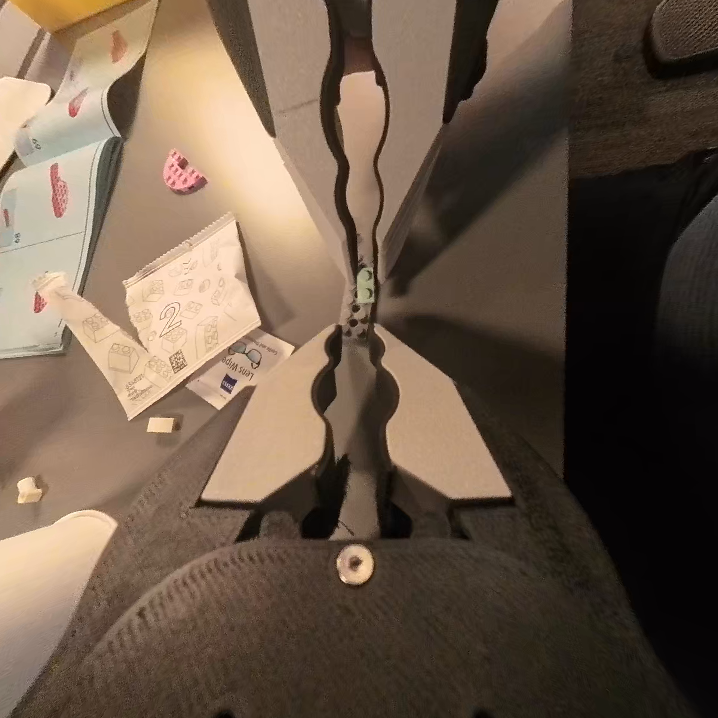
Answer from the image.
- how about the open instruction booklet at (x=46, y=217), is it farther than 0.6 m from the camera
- no
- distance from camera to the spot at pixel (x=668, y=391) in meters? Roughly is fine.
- 0.17 m
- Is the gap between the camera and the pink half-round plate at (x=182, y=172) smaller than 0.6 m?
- yes
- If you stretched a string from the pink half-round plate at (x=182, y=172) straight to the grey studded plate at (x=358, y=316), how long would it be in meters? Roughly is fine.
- 0.19 m
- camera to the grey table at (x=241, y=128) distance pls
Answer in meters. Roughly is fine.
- 0.23 m
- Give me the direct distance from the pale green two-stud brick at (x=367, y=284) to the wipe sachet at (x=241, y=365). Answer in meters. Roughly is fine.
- 0.09 m
